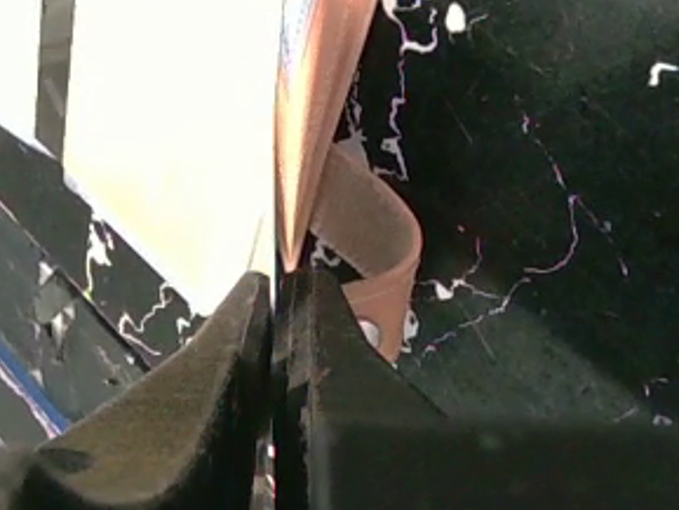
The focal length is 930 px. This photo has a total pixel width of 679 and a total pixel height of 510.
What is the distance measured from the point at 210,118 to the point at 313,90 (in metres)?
0.031

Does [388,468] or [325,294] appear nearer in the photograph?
[388,468]

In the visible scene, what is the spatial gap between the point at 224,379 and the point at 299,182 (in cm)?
7.3

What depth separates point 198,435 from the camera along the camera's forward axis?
3.26 inches

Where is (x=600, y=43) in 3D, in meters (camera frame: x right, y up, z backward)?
(0.037, 0.030, -0.131)

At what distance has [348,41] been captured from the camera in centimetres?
15.6

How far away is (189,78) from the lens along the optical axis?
0.597ft

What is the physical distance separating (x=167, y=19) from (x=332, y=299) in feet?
0.259

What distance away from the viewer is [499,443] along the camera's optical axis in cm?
3.5

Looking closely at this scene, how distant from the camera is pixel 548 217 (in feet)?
0.490

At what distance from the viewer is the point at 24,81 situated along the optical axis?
22.6cm

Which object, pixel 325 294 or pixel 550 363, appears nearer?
pixel 325 294

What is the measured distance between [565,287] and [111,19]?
0.109m

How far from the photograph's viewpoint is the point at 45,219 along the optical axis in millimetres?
277

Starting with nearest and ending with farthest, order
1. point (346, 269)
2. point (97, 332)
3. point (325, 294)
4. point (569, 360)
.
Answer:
point (325, 294) → point (569, 360) → point (346, 269) → point (97, 332)

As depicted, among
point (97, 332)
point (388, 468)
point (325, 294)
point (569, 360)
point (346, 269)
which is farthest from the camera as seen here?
point (97, 332)

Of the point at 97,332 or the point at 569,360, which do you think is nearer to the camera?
the point at 569,360

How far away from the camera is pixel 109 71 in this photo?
0.658ft

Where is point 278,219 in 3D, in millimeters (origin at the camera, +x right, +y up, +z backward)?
(-11, 7, -170)

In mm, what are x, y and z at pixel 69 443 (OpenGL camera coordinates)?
(-24, -17, -83)

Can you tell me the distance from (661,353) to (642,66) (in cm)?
4.5

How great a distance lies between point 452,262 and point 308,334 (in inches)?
2.28

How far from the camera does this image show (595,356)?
6.06 inches
